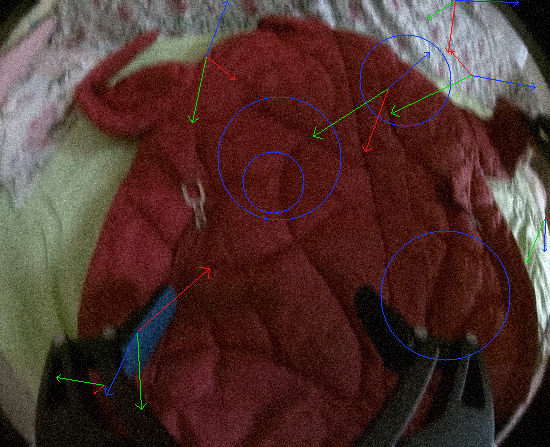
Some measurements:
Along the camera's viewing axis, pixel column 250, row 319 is 126 millimetres out.
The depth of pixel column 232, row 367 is 112 millimetres.
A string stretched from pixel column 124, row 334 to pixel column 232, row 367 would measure 78 millimetres.
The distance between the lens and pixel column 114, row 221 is 140 millimetres.
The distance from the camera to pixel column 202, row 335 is 122 millimetres.
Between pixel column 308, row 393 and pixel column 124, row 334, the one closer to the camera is pixel column 124, row 334.
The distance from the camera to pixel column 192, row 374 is 105 millimetres.
